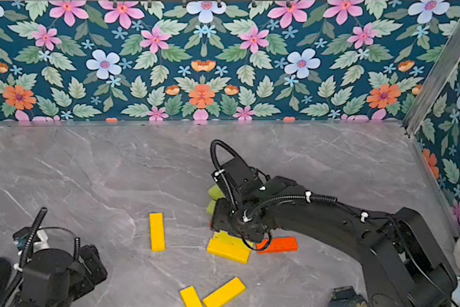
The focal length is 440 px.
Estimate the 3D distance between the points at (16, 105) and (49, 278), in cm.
75.5
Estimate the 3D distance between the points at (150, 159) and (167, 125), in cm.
14.1
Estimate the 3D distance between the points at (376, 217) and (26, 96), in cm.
94.8
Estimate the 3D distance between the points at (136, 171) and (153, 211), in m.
0.13
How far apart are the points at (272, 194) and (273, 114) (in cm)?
59.4
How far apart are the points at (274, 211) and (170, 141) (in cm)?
57.5
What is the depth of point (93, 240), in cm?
100.3
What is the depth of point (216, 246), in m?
0.98
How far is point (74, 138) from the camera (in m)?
1.20
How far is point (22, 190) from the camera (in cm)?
109.1
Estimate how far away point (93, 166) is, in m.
1.14
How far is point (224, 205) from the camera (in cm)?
88.5
